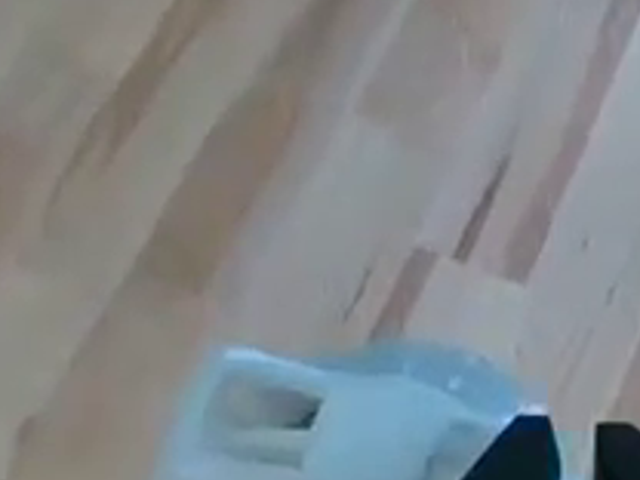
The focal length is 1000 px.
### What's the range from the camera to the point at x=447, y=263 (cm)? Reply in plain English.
Seen from the camera, the point at x=447, y=263 lies at a depth of 35.4 cm.

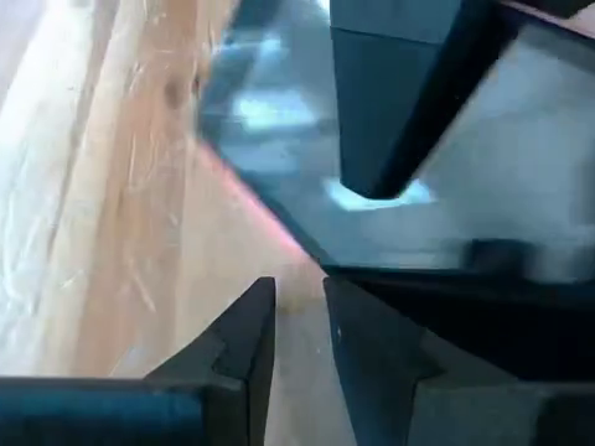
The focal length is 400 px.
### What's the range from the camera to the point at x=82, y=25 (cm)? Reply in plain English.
Seen from the camera, the point at x=82, y=25 lies at a depth of 20.0 cm.

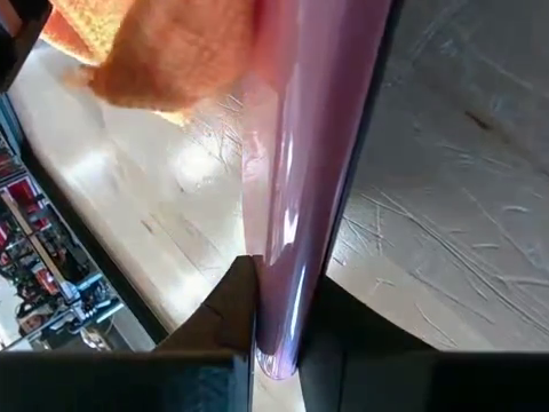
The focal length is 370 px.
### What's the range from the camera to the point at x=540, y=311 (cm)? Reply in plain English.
Seen from the camera, the point at x=540, y=311 lies at a depth of 8.3 cm.

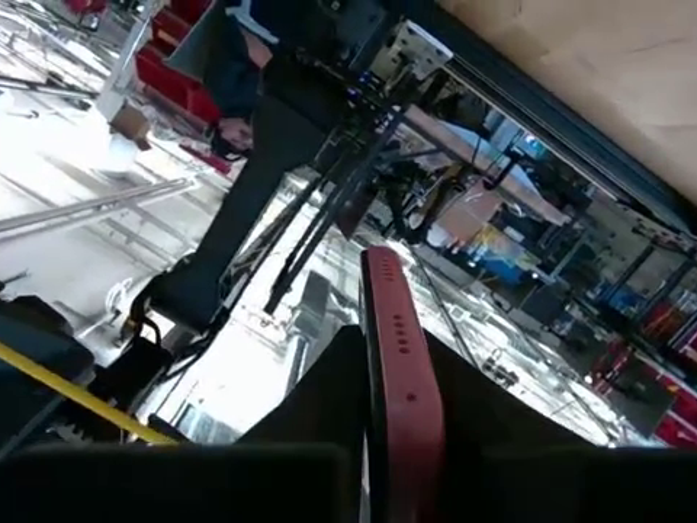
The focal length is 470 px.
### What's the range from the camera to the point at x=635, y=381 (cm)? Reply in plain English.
Seen from the camera, the point at x=635, y=381 lies at a depth of 373.6 cm.

